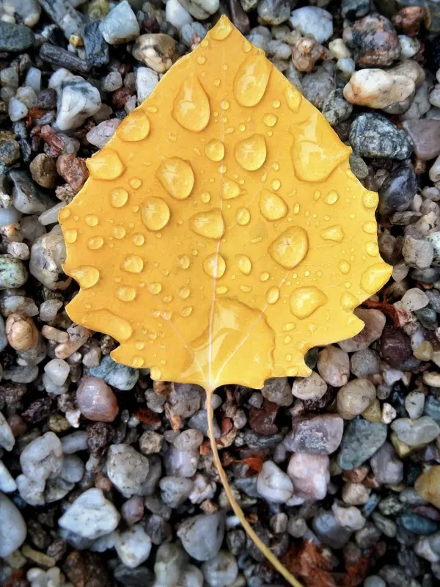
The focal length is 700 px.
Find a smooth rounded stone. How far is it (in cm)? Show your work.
Position in the image: (379, 89)
Edges: (345, 86), (414, 92)
Size in pixels = sqrt((414 - 345)^2 + (92 - 86)^2) = 69 px
Actual size ≈ 1.3 cm
Distance = focal length * actual size / size in pixels = 700 * 1.3 / 69 = 13.2 cm
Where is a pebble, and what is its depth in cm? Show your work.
Position in the image: (90, 515)
Edges: (58, 520), (116, 511)
Size in pixels = sqrt((116 - 58)^2 + (520 - 511)^2) = 59 px
Actual size ≈ 1.1 cm
Distance = focal length * actual size / size in pixels = 700 * 1.1 / 59 = 13.1 cm
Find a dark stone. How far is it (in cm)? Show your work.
Position in the image: (397, 190)
Edges: (384, 214), (412, 166)
Size in pixels = sqrt((412 - 384)^2 + (214 - 166)^2) = 56 px
Actual size ≈ 1.0 cm
Distance = focal length * actual size / size in pixels = 700 * 1.0 / 56 = 12.5 cm
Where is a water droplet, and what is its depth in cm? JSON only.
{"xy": [191, 105], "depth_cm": 10.5}
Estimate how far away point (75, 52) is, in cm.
13.2
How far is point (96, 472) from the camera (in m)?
0.131
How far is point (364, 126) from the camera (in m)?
0.128
